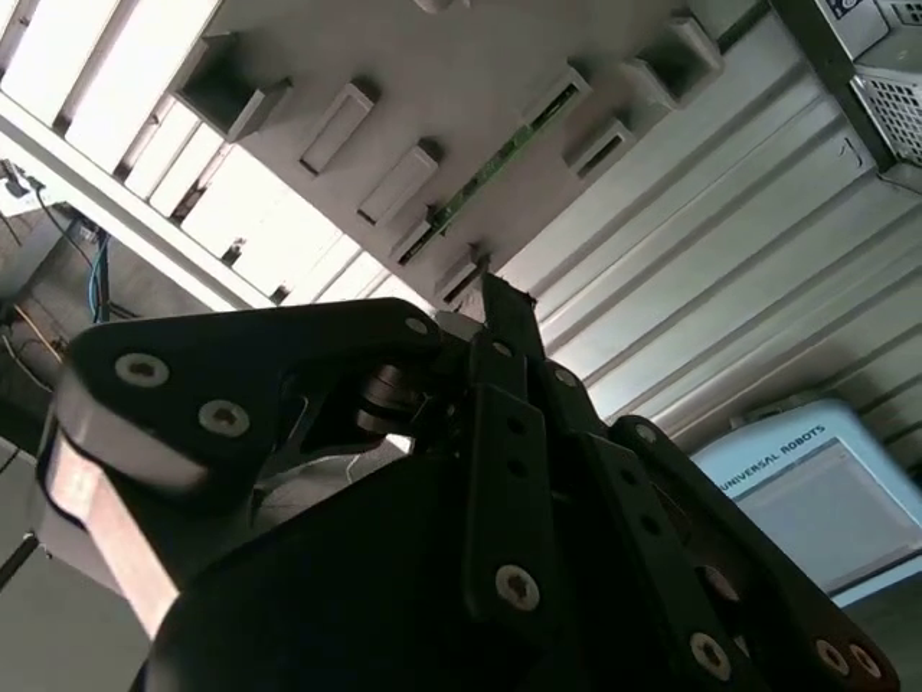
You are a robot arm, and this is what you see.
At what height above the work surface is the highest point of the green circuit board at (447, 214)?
approximately 3.0cm
